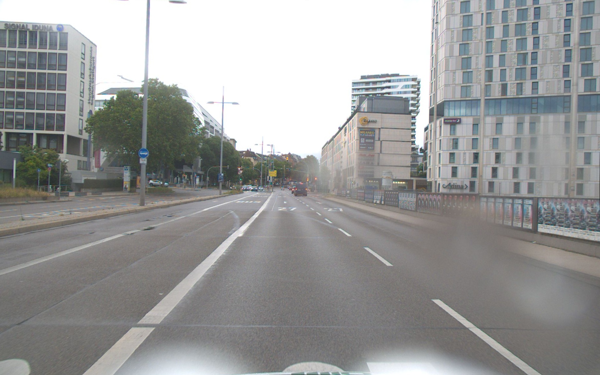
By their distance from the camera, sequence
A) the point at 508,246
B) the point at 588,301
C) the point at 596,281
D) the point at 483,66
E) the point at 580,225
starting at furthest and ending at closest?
1. the point at 483,66
2. the point at 508,246
3. the point at 580,225
4. the point at 596,281
5. the point at 588,301

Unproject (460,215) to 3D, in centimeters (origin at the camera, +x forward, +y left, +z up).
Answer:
(1927, -595, -112)

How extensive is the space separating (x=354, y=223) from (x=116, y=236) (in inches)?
424

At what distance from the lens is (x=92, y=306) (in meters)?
6.43

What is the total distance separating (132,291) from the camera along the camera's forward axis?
7.36 meters

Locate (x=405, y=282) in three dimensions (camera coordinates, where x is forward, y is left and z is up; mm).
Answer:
(8455, -1686, -1557)

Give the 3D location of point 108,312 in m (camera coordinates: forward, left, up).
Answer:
(6.21, 2.42, -1.50)

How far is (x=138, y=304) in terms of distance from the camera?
6.40 m

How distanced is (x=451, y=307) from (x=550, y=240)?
7.62 meters

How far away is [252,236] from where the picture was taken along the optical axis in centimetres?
1565

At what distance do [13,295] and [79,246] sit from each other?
5.66 m

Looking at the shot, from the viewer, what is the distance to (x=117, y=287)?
767 cm

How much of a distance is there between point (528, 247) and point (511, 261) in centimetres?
192

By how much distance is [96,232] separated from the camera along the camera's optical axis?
52.8ft

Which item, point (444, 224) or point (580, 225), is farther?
point (444, 224)

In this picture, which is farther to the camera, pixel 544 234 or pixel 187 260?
pixel 544 234

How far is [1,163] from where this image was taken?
6927cm

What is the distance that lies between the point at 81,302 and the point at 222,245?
21.8ft

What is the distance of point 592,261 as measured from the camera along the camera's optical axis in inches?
404

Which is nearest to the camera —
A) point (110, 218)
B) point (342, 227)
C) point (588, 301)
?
point (588, 301)

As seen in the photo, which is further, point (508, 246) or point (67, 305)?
point (508, 246)

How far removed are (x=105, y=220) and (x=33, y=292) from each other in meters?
15.4

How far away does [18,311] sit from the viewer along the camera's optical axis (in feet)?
20.5
